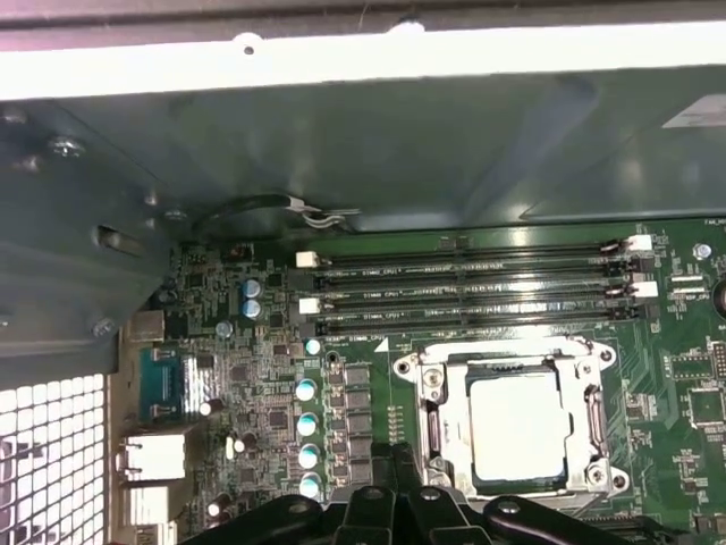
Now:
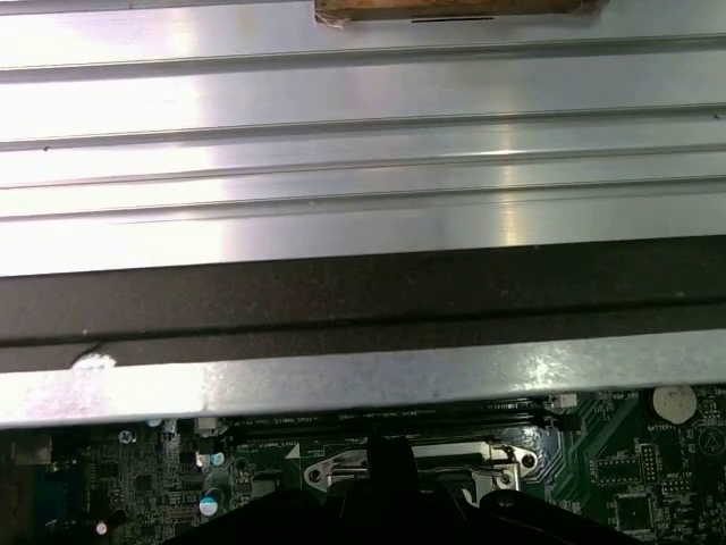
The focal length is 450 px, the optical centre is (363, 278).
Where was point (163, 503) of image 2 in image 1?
[258, 393]
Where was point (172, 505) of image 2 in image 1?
[267, 395]
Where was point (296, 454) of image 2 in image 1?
[385, 348]
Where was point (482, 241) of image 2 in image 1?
hidden
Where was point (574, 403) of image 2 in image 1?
[651, 293]
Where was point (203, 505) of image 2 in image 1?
[298, 393]
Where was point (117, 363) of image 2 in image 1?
[426, 29]
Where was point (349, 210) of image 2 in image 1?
hidden
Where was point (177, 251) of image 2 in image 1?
hidden
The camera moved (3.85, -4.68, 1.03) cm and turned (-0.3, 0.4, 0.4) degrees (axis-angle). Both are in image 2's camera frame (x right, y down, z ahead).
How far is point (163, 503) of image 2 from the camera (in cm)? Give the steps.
Match in image 1: (258, 393)
Lens distortion: small
Without the rotation = (258, 393) rotated by (0.3, -0.4, -0.4) degrees = (256, 391)
Disparity in y = 391 - 503 = -112 px
Pixels from centre = 391 - 278 = 113 px
Depth = (focal length * move down - pixels from centre * move ahead) / disparity = (450 * (-4.68) - 113 * 1.03) / (-112) = (-2106 - 116.39) / (-112) = -2222.39 / (-112) = 19.8 cm
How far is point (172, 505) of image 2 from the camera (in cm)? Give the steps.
Match in image 1: (267, 395)
Lens distortion: small
Without the rotation = (267, 395) rotated by (0.3, -0.4, -0.4) degrees = (265, 393)
Disparity in y = 393 - 505 = -112 px
Pixels from centre = 393 - 278 = 115 px
Depth = (focal length * move down - pixels from centre * move ahead) / disparity = (450 * (-4.68) - 115 * 1.03) / (-112) = (-2106 - 118.45) / (-112) = -2224.45 / (-112) = 19.9 cm
